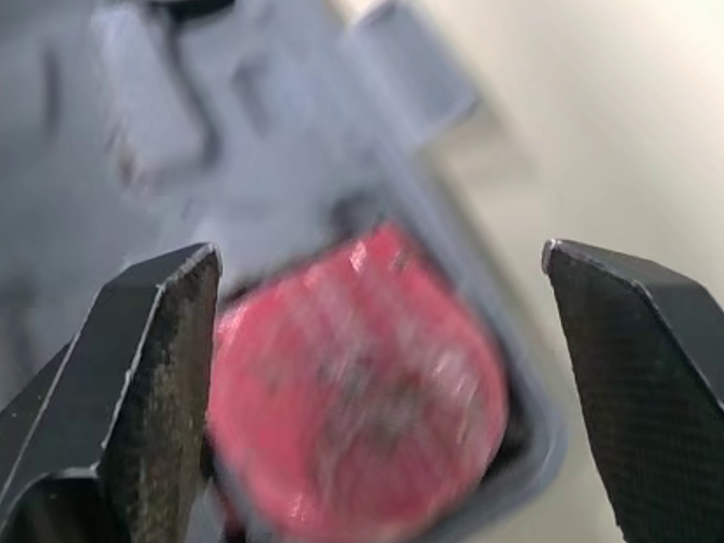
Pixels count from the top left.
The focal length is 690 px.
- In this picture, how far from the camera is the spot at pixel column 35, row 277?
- Close to 15.4 cm.
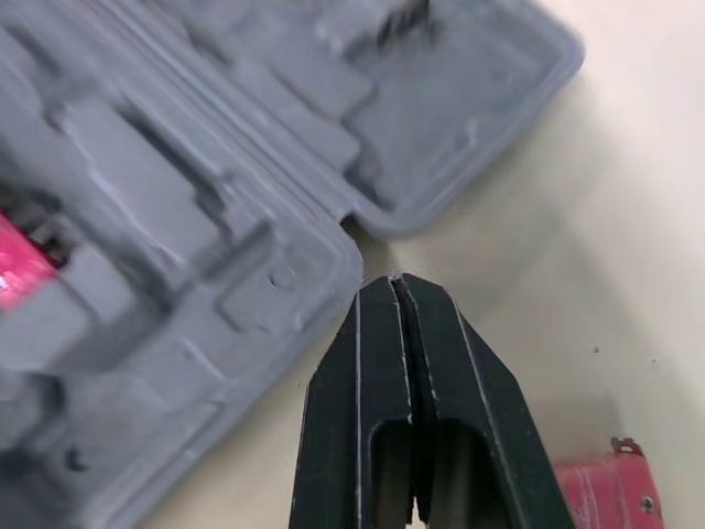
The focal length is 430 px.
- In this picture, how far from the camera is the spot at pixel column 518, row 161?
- Close to 16.4 cm.
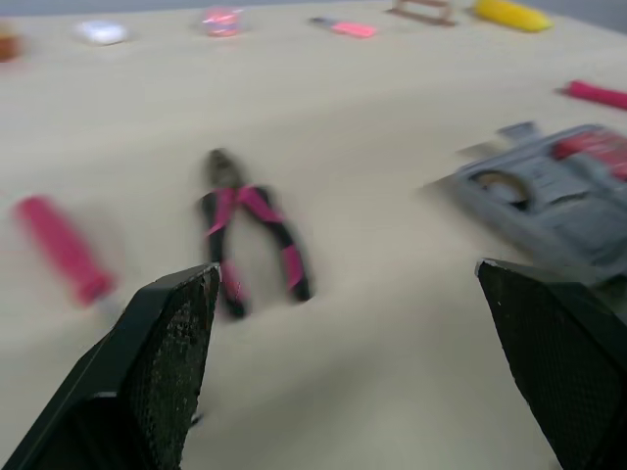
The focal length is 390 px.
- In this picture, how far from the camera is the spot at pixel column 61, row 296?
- Close to 18.7 cm.
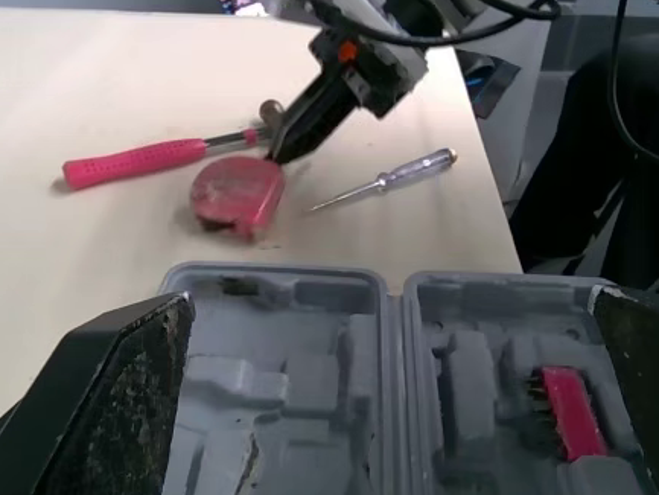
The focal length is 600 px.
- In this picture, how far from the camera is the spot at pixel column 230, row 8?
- Close to 94.1 cm.
